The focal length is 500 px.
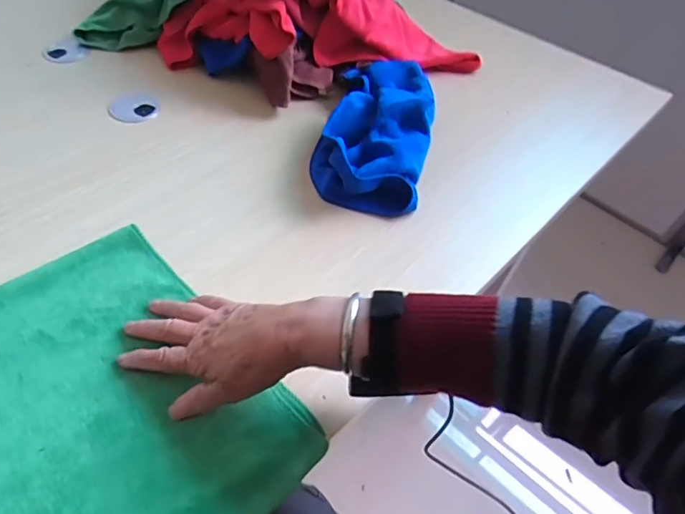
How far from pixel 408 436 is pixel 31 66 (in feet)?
2.75

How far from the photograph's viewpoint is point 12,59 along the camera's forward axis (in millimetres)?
742

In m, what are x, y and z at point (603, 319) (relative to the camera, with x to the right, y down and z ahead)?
(0.148, 0.036, 0.295)

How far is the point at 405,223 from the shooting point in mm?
586

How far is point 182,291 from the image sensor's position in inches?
18.56

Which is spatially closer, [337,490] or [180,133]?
[180,133]

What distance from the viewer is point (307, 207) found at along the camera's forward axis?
0.58 metres

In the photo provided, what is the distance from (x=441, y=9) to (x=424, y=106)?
1.881 feet

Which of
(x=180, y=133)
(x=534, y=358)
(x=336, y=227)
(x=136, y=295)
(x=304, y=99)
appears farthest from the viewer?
(x=304, y=99)

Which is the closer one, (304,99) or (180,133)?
(180,133)

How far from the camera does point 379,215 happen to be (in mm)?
588

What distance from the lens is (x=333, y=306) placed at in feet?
1.17

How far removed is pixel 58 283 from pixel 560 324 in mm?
426

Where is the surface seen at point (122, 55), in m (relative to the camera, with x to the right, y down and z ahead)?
(-0.352, -0.322, 0.776)

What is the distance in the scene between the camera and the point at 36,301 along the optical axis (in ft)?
1.45

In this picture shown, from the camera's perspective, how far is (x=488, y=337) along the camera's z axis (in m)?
0.31

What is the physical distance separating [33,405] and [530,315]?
37.3 centimetres

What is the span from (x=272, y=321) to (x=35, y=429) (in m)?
0.20

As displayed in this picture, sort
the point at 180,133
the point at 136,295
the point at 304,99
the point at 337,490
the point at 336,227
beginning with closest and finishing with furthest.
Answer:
the point at 136,295, the point at 336,227, the point at 180,133, the point at 304,99, the point at 337,490

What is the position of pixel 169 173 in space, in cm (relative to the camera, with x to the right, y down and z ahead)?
(-21.6, -10.4, 61.1)

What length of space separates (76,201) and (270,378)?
0.37m

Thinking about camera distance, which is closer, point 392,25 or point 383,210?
point 383,210

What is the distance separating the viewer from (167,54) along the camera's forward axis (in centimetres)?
74.8
